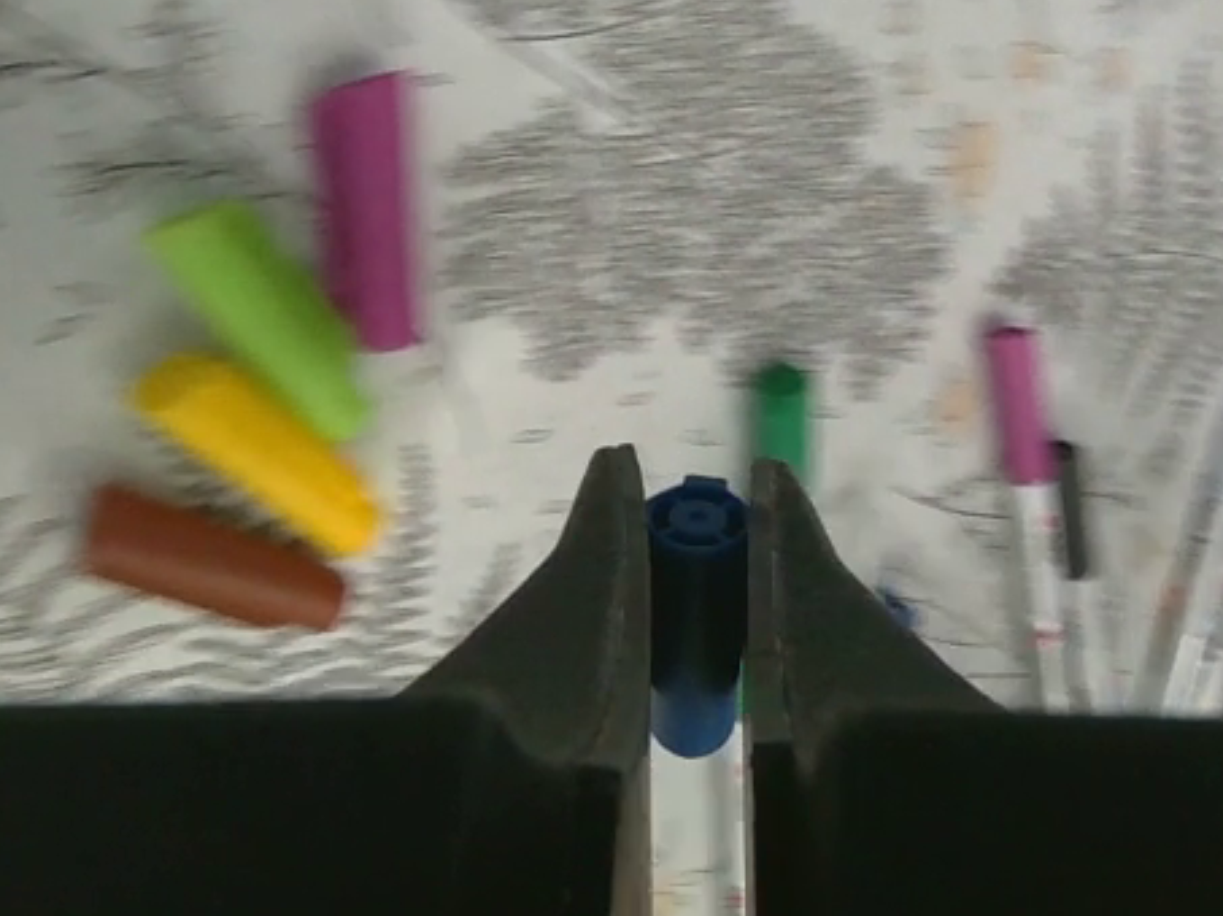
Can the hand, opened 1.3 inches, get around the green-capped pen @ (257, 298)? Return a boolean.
true
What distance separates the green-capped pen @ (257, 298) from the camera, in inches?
The depth is 6.4 inches.
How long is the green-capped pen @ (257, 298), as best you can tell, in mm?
39 millimeters.
